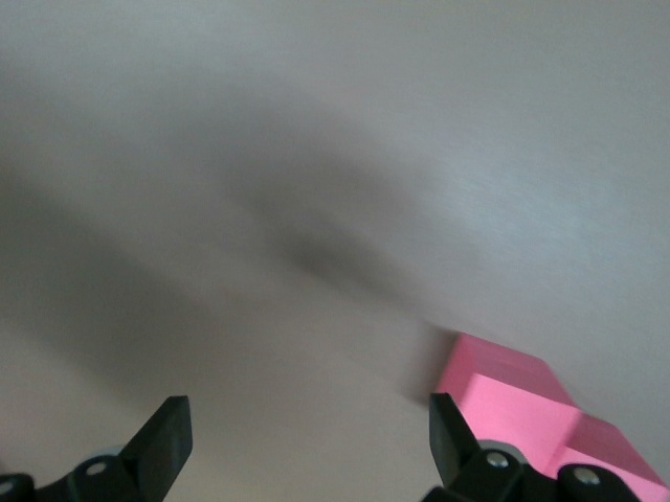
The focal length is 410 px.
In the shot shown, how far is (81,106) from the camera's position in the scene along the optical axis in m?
0.296

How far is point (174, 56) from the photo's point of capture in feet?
0.911

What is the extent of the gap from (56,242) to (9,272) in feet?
0.179

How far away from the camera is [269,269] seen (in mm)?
294

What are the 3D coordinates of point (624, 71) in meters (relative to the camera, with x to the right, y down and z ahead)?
(0.168, -0.106, 0.235)

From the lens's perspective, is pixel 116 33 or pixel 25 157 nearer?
pixel 116 33

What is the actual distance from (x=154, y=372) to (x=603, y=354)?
33.1cm

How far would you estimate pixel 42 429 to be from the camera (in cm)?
35.6

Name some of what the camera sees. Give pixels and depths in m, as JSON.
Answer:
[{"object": "red block", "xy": [513, 398], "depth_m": 0.220}]

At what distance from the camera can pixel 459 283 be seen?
0.897 feet

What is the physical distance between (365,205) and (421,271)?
0.059 meters

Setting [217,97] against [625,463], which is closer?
[625,463]

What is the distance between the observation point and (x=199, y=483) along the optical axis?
13.33 inches

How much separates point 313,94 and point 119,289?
0.211 metres

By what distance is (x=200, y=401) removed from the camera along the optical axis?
324 millimetres

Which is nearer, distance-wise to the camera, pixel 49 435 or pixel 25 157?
pixel 25 157

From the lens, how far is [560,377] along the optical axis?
273 mm

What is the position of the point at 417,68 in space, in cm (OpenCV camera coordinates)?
(5.0, -11.6, 25.3)
